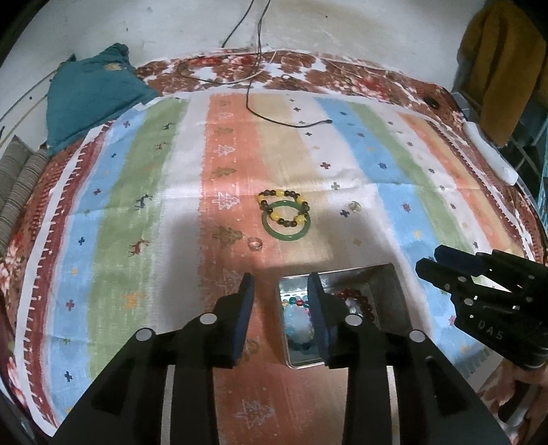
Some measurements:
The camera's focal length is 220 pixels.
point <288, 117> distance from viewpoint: 0.493 m
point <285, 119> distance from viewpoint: 0.486 m
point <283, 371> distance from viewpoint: 0.201 m
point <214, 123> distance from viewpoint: 0.449 m
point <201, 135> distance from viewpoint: 0.421 m
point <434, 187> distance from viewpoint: 0.416 m
